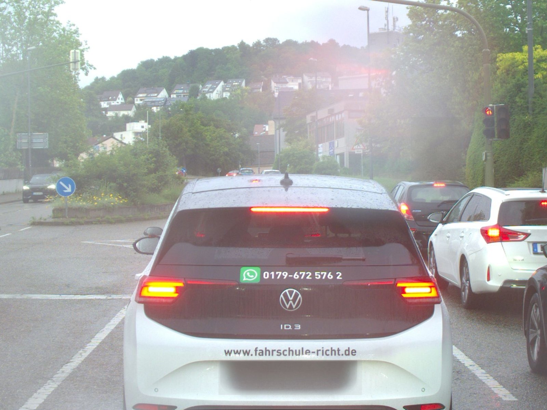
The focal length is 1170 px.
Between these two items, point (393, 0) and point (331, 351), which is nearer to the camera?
point (331, 351)

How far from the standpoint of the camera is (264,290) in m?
5.82

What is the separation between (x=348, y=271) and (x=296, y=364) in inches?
20.8

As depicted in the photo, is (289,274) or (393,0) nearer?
(289,274)

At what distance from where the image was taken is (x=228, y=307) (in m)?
5.76

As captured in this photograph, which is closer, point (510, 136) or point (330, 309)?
point (330, 309)

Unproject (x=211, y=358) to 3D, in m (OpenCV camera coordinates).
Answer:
(-0.31, 0.75, 5.74)

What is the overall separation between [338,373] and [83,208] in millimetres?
30705

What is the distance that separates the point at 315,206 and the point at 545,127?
2659cm

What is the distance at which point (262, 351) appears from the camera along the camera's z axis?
18.8 feet

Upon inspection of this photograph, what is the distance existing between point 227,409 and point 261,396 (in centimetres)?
19

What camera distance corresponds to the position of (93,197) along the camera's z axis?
3733 cm

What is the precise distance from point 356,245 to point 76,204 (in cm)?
3076

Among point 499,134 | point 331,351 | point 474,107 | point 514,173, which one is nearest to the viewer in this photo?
point 331,351

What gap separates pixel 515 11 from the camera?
173 feet

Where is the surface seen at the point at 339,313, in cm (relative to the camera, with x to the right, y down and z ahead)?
(33, 54, 585)

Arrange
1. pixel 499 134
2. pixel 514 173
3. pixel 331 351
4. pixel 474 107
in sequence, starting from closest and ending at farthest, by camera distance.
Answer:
1. pixel 331 351
2. pixel 499 134
3. pixel 514 173
4. pixel 474 107

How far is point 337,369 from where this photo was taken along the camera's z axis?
5.72 metres

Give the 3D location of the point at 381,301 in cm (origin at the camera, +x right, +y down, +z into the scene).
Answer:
(53, 47, 573)

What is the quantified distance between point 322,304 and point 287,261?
0.90 ft

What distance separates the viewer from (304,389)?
574cm

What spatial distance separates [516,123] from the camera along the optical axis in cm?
2887

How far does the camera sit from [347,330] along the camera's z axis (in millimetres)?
5788
